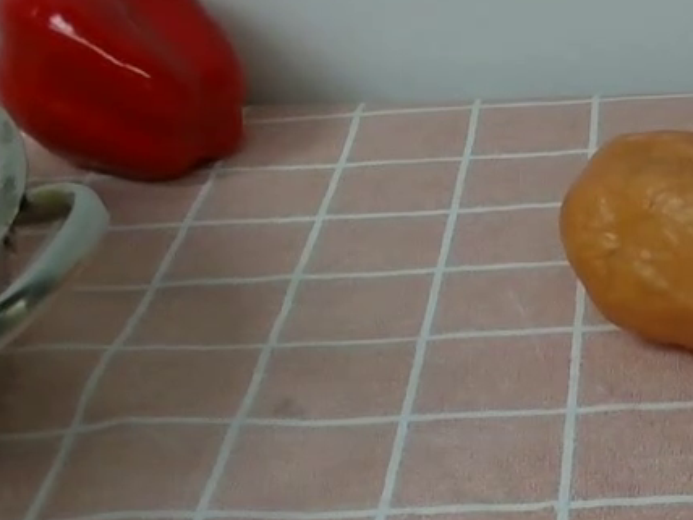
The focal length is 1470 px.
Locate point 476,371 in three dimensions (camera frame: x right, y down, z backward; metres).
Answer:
(0.037, 0.032, -0.426)

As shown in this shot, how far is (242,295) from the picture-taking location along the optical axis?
18.84 inches

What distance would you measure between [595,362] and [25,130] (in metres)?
0.239

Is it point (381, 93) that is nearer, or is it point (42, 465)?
point (42, 465)

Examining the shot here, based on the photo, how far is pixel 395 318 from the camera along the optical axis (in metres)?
0.455

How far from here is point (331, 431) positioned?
1.362ft

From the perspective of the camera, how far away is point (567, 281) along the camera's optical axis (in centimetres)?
45.6

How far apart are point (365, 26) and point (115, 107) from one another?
104 mm

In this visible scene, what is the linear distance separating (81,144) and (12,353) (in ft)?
0.335

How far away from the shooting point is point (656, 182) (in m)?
0.395

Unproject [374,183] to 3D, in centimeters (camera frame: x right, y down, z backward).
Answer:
(1.0, -2.7, -52.6)

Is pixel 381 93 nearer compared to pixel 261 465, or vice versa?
pixel 261 465

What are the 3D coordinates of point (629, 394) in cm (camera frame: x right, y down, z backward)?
(7.8, 3.8, -40.5)

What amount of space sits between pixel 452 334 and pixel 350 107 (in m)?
0.161

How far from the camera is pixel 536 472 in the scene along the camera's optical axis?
0.386 m

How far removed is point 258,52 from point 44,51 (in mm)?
92

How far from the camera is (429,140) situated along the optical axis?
545 mm

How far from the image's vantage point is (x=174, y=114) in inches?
20.86

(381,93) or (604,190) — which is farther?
(381,93)

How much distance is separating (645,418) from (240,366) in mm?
124

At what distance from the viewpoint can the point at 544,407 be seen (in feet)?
1.337
